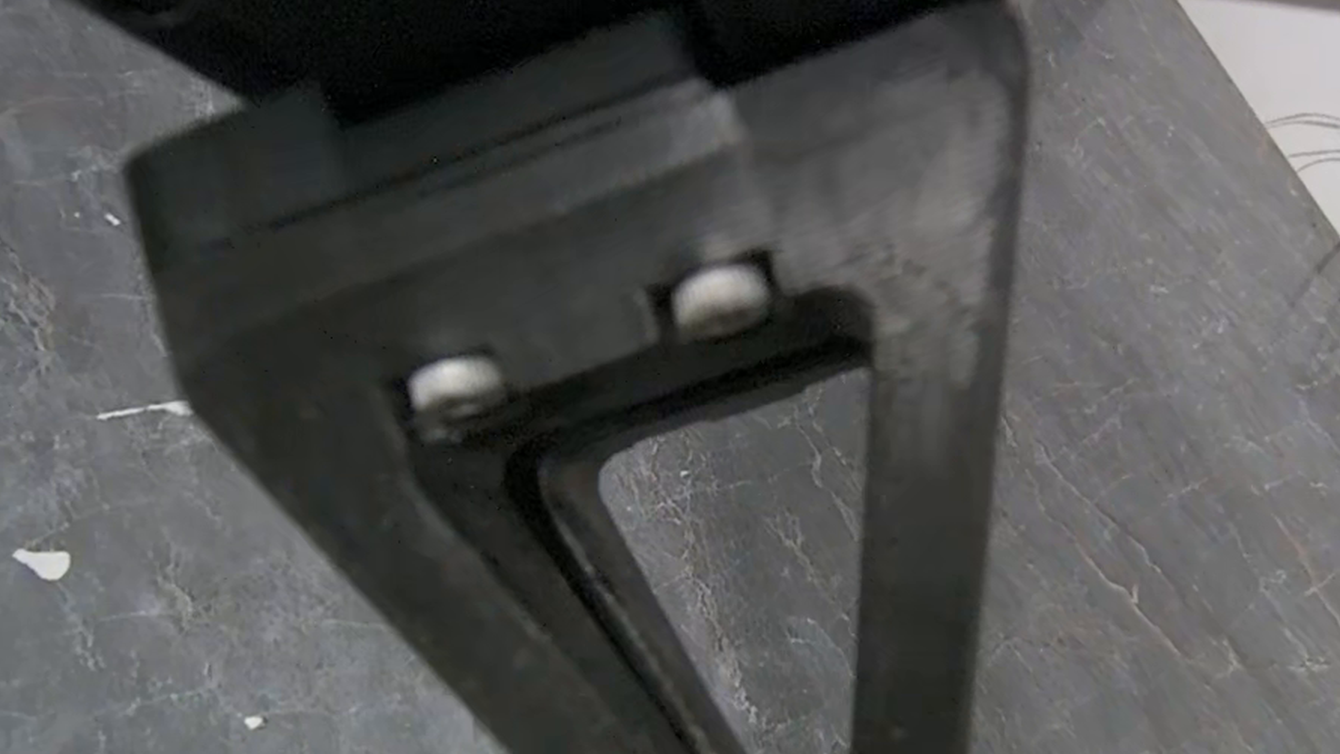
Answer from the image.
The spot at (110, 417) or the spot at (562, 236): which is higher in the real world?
spot at (562, 236)
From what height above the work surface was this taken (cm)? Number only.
23.6
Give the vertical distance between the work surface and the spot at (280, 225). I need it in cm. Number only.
18.0
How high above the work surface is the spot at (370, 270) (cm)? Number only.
18.2
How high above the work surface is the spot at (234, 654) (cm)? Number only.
0.0
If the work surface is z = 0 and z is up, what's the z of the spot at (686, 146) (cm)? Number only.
19.6
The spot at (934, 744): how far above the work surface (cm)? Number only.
16.9
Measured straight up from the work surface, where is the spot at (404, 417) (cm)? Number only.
17.3
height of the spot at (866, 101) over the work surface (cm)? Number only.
20.2
